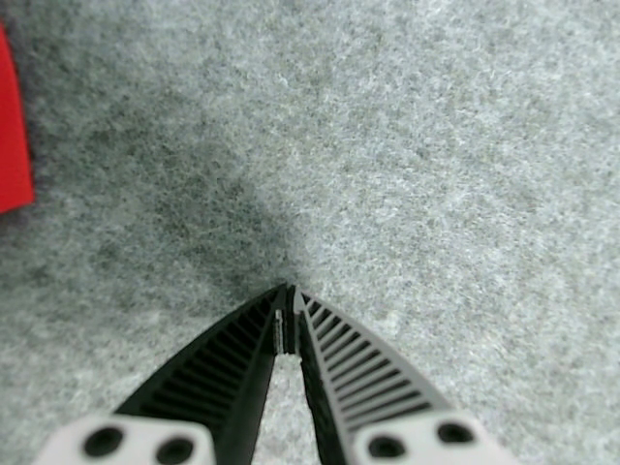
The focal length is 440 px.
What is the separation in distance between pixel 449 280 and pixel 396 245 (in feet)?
0.066

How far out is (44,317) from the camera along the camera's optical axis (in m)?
0.116

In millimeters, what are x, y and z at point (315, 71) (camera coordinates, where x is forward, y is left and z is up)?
(121, -4, 43)

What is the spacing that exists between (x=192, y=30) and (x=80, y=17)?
0.027 meters

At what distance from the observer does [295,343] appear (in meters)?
0.114

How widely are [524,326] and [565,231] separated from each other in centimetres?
3.2

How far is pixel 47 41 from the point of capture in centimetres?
11.0

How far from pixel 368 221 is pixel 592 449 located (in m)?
0.111

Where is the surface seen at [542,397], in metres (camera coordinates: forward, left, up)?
(0.141, -0.077, -0.054)

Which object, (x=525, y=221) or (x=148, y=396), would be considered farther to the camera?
(x=525, y=221)

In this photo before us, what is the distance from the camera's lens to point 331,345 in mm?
100

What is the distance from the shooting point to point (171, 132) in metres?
0.116

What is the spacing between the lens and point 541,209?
13.5cm

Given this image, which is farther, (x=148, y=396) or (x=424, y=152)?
(x=424, y=152)

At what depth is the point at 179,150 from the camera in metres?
0.117

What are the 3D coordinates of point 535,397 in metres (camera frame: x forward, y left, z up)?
(0.141, -0.074, -0.054)

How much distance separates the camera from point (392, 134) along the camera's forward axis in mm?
126

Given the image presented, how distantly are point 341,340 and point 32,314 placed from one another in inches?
3.18

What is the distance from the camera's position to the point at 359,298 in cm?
12.9
